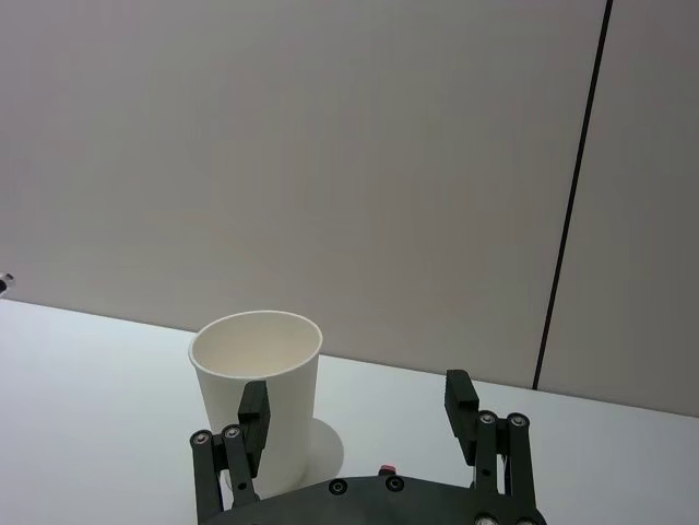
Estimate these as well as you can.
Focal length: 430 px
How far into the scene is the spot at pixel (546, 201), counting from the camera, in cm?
I'd say 35.1 centimeters.
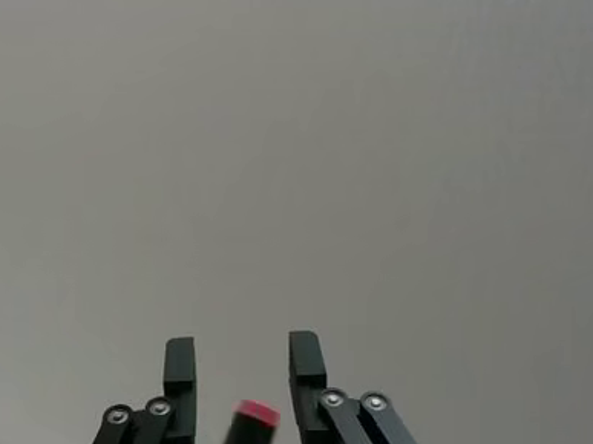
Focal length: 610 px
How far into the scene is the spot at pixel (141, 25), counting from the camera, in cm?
I'd say 33.7 centimeters.
